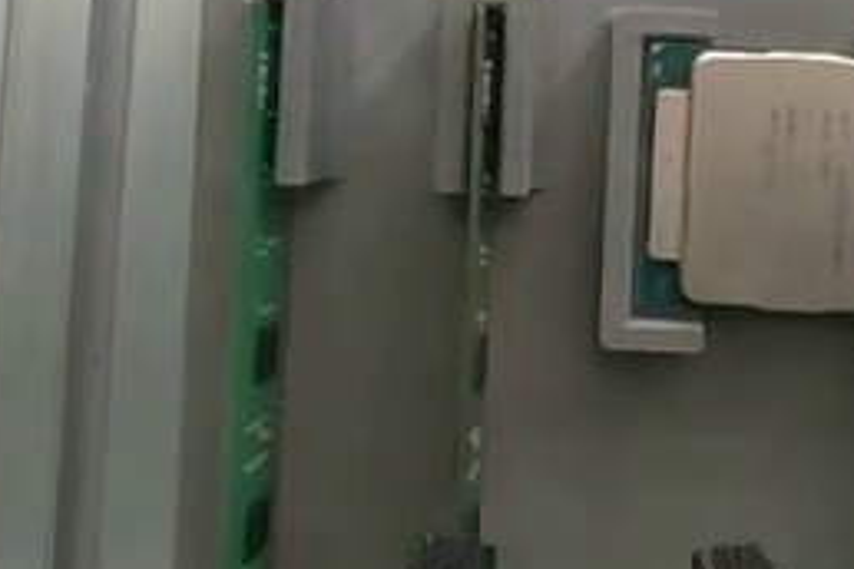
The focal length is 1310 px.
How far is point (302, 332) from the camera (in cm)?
23.1
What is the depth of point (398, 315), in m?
0.231
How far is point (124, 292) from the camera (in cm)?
23.6
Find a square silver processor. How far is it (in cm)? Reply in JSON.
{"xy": [802, 140], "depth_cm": 22.0}
